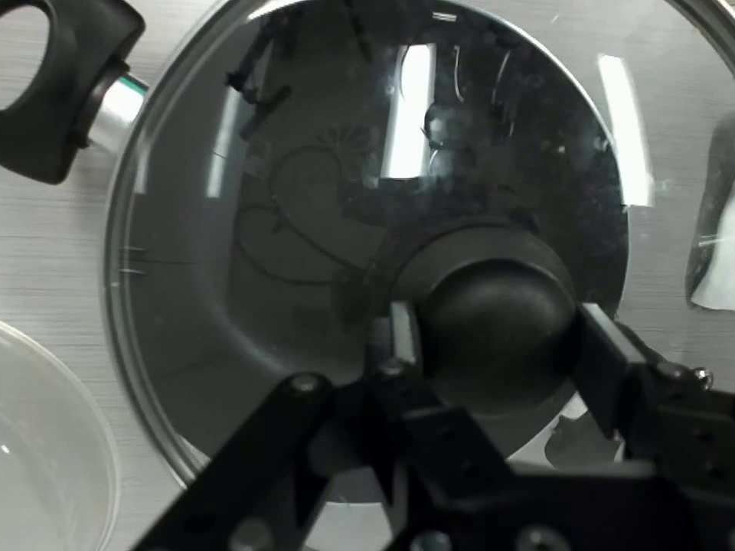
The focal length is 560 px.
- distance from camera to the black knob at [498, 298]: 5.7 inches
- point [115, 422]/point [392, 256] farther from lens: point [115, 422]
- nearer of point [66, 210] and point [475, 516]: point [475, 516]
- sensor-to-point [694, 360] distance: 16.1 inches
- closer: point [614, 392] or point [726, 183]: point [614, 392]
